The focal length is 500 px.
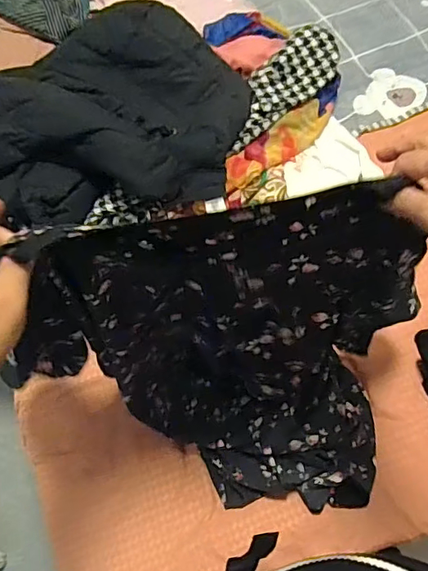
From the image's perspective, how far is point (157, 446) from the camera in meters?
0.818

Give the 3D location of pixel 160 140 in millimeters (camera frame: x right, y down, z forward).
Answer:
(-94, -256, 926)

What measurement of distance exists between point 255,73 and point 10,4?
0.513 m

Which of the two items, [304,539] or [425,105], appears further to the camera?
[425,105]

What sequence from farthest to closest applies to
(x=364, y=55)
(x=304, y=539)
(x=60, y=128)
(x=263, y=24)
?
1. (x=364, y=55)
2. (x=263, y=24)
3. (x=60, y=128)
4. (x=304, y=539)

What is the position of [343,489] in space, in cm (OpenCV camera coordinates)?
(20.3, 32.0, 75.4)

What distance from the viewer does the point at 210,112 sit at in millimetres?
1008

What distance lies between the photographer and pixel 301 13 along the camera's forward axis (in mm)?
1317

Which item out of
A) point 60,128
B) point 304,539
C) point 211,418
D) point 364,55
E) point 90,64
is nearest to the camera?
point 304,539

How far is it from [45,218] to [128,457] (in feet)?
1.491

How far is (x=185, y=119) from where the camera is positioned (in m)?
1.001

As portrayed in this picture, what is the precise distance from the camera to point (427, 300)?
3.157 feet

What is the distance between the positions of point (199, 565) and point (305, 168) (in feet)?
2.483

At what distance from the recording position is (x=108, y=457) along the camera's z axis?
0.819 m

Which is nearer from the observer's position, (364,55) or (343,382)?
(343,382)

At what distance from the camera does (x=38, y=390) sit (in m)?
0.877

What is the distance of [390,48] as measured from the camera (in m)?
1.238

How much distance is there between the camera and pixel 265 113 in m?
1.025

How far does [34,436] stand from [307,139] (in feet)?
2.550

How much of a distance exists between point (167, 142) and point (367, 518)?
2.365ft

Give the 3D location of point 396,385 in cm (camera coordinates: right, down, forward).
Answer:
(31.7, 17.4, 85.0)

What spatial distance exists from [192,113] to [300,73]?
0.238 meters
